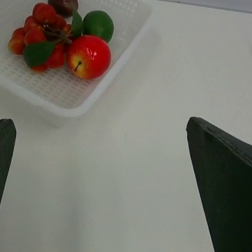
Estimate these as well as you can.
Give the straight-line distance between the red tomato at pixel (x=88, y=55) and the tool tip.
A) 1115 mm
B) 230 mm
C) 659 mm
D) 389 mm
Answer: D
